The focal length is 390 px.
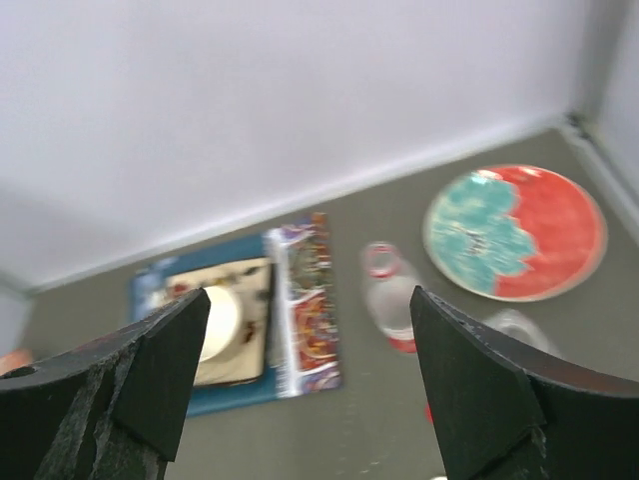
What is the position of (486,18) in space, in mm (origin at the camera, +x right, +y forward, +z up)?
(222, 513, 298)

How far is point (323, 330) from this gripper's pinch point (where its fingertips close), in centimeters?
43.4

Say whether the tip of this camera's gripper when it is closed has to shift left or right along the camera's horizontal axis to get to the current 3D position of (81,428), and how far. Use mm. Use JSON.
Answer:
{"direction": "left", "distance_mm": 38}

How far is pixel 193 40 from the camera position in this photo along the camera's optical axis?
50.4 cm

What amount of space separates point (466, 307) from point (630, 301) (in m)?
0.18

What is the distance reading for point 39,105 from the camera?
1.826 feet

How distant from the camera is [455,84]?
588 millimetres

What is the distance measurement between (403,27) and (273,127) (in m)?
0.24

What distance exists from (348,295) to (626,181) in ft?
1.41

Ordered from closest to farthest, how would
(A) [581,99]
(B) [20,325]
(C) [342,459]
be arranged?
(C) [342,459] < (A) [581,99] < (B) [20,325]

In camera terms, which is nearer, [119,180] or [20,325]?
[119,180]

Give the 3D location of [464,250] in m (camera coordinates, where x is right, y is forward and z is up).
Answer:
(0.206, 0.554, -0.010)

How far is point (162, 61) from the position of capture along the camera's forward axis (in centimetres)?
52.3

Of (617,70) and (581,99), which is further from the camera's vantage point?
(581,99)

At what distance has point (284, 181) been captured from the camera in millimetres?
716

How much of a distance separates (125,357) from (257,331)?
1.723 feet

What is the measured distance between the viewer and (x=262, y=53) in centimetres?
52.5

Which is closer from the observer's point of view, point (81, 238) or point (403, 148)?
point (403, 148)

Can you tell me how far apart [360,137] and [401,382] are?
1.270ft

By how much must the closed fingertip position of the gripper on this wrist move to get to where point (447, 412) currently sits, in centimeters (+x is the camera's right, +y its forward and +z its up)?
(3.9, -4.1, -2.7)

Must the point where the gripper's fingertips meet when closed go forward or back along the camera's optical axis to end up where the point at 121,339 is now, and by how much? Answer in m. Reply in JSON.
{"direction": "back", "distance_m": 0.056}

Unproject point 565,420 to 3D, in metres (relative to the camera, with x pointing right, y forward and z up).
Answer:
(0.037, 0.059, -0.027)

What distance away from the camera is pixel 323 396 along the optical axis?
529mm

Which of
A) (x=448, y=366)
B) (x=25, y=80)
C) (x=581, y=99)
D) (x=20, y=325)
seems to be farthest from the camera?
(x=20, y=325)

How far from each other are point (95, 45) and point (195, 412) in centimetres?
52.1

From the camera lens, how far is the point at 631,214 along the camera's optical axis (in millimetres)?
515

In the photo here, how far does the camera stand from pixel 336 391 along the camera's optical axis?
0.53m
